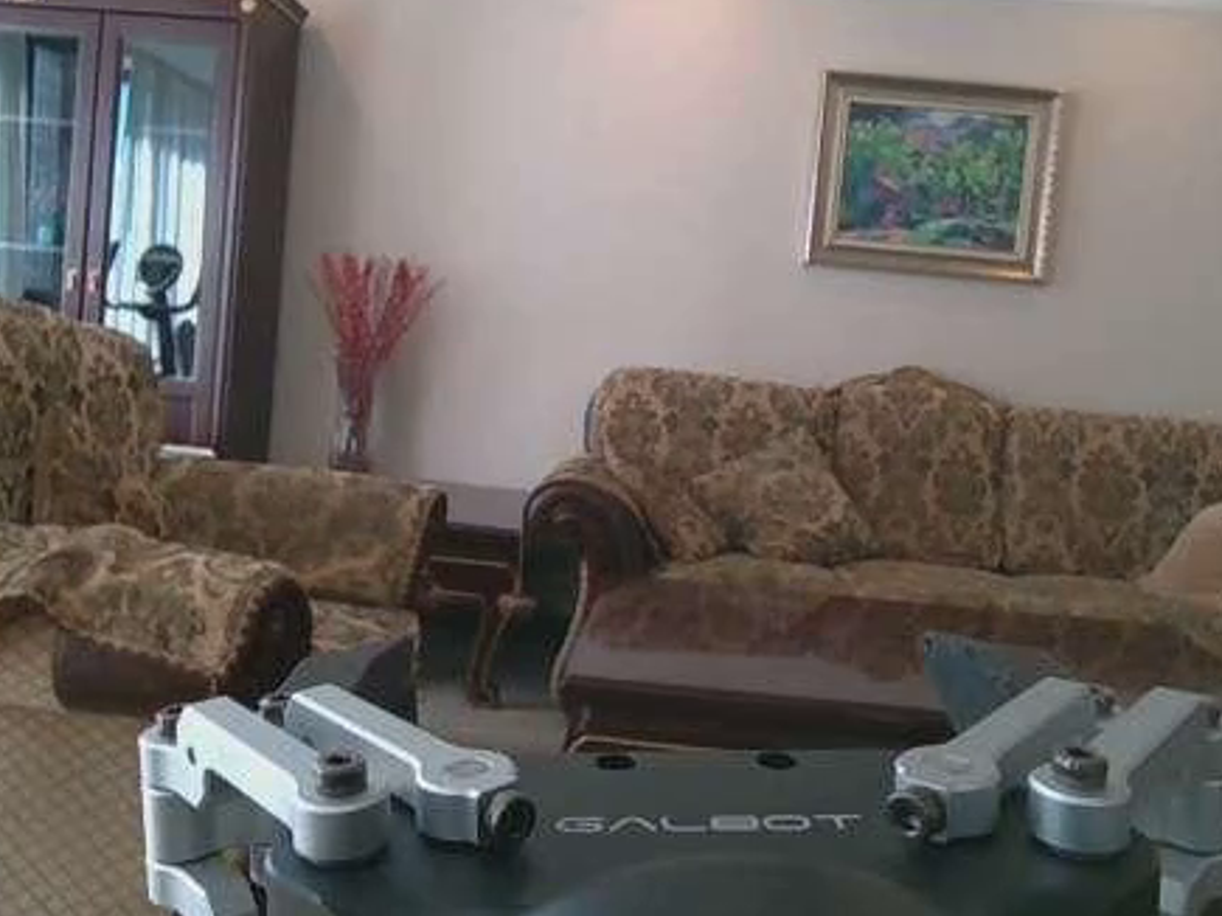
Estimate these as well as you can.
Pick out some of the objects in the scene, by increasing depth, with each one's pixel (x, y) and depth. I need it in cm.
- beige cushion: [99, 431]; 213.8 cm
- beige cushion: [743, 571]; 288.4 cm
- brown patterned pillow: [684, 529]; 296.4 cm
- dark wooden side table: [473, 557]; 297.2 cm
- brown patterned pillow: [782, 498]; 320.5 cm
- beige cushion: [917, 450]; 341.1 cm
- beige cushion: [658, 431]; 342.8 cm
- vase with red branches: [369, 304]; 362.5 cm
- framed painting: [948, 178]; 366.0 cm

